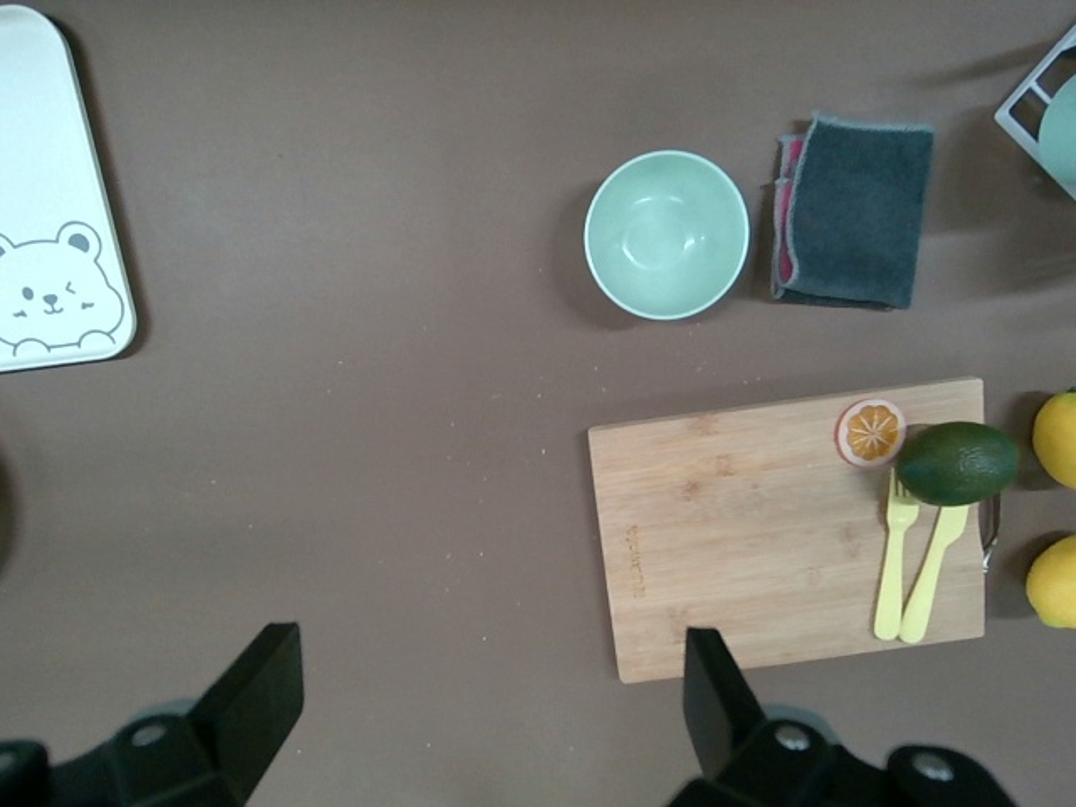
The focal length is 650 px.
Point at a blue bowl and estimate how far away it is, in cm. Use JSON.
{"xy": [666, 234], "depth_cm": 51.1}
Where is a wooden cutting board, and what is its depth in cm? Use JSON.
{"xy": [742, 530], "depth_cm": 55.5}
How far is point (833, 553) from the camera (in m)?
0.559
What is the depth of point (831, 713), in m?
0.604
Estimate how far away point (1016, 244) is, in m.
0.523
